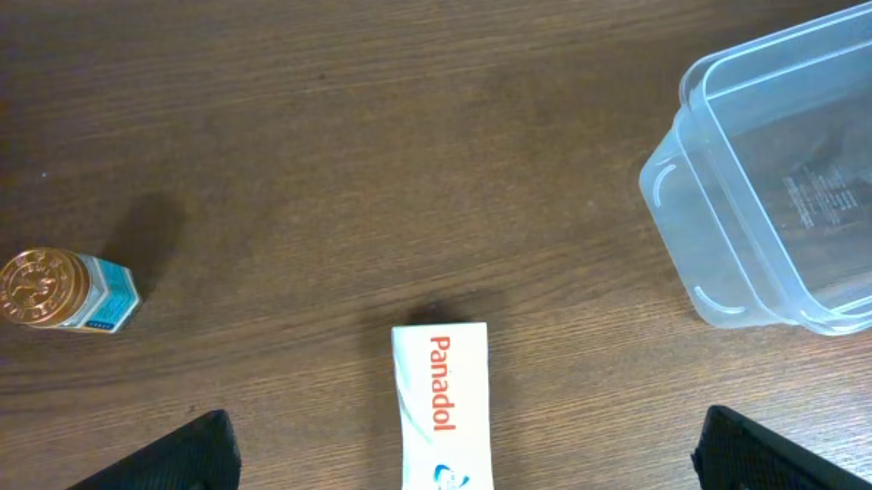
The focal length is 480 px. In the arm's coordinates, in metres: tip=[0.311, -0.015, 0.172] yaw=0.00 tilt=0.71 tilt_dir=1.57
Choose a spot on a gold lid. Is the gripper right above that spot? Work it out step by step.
Gold lid: at (44, 277)
Where the gripper would land: (470, 409)
Gap right in the picture ≈ -0.208 m
Gap up in the picture ≈ 0.060 m
Picture right, in the arm's axes = (cos(yaw), sin(yaw)) = (cos(0.00), sin(0.00)) = (1.000, 0.000)
Picture up, in the arm's axes = (-sin(yaw), cos(yaw)) = (0.000, 1.000)
Move = gap right × picture right + gap up × picture up = -0.208 × (1.000, 0.000) + 0.060 × (0.000, 1.000) = (-0.208, 0.060) m
Target = tip + move = (0.311, -0.015) + (-0.208, 0.060) = (0.103, 0.045) m
Distance to move = √((-0.208)² + 0.060²) = 0.216 m
Lined up (within 0.02 m)? 0.216 ≥ 0.02, so no
